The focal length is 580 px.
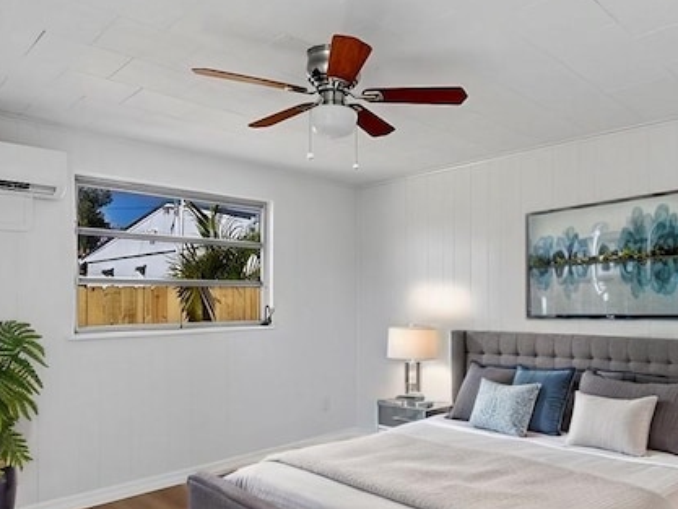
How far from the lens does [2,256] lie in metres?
3.97

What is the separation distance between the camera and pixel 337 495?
8.21 ft

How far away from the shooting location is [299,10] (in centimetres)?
248

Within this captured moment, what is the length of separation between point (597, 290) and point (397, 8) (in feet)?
8.30

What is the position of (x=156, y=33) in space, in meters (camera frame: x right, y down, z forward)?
(-0.80, -0.98, 2.78)

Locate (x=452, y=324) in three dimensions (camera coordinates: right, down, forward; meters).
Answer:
(1.00, 0.62, 4.98)

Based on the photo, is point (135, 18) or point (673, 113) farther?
point (673, 113)

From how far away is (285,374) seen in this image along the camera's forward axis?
5.35 meters

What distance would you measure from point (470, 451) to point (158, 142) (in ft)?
10.5

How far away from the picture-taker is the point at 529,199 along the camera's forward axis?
4452 millimetres

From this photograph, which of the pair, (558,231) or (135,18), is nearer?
(135,18)

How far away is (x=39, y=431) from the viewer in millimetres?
4041

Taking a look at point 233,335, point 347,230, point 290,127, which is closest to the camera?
point 290,127

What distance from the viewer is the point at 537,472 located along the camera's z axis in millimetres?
2625

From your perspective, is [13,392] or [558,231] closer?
[13,392]

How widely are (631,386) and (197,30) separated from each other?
3.06 meters

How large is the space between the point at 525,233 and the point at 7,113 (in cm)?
363

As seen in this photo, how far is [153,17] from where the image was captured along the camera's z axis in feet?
8.62

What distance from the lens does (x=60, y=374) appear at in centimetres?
416

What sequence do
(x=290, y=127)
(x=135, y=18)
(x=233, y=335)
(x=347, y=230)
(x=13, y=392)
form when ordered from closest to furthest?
(x=135, y=18)
(x=13, y=392)
(x=290, y=127)
(x=233, y=335)
(x=347, y=230)

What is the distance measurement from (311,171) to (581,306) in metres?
2.69

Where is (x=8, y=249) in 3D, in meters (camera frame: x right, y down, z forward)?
(-2.09, -0.02, 4.00)

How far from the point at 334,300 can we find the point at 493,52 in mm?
3415
